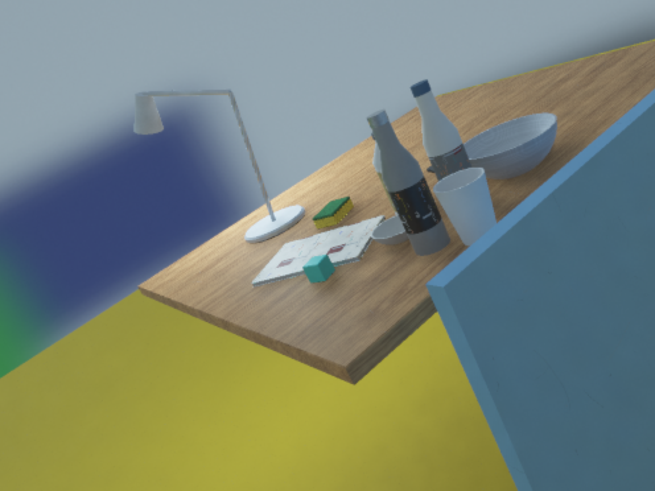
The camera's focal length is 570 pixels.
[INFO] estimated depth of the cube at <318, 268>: 0.98 meters
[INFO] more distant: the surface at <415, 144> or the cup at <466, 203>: The surface at <415, 144>
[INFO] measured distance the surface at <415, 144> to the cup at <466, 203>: 0.78 meters
